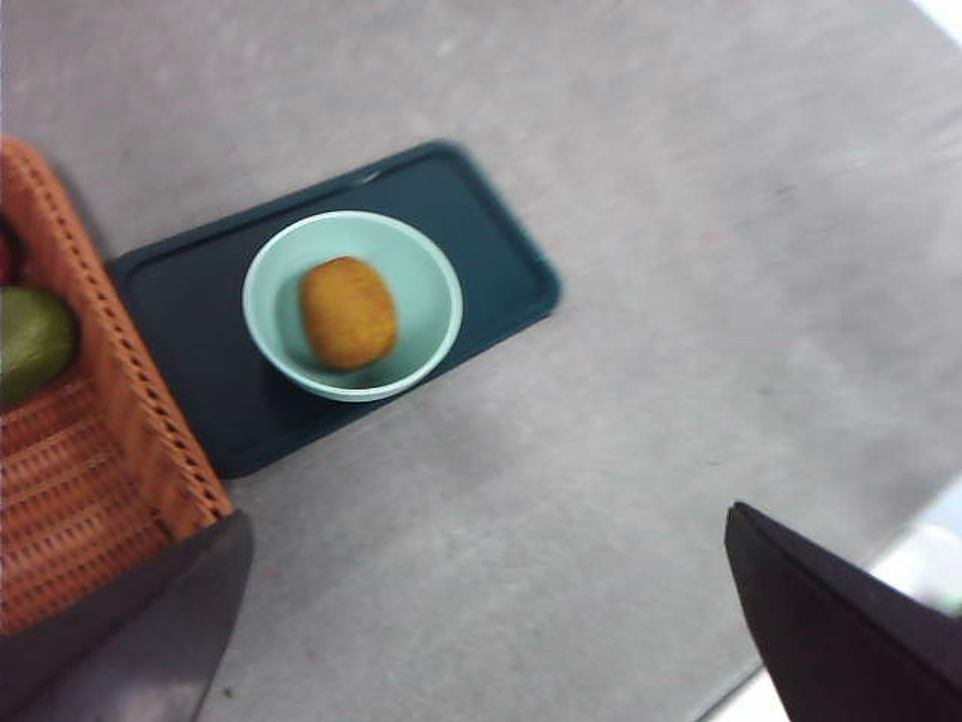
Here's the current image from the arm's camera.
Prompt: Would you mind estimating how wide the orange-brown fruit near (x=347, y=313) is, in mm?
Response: 54 mm

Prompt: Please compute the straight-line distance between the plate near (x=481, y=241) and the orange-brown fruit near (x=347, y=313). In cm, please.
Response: 13.8 cm

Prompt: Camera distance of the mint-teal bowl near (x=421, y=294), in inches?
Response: 17.1 in

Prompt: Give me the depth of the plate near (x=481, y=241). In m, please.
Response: 0.497 m

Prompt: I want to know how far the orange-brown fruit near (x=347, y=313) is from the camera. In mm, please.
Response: 399 mm

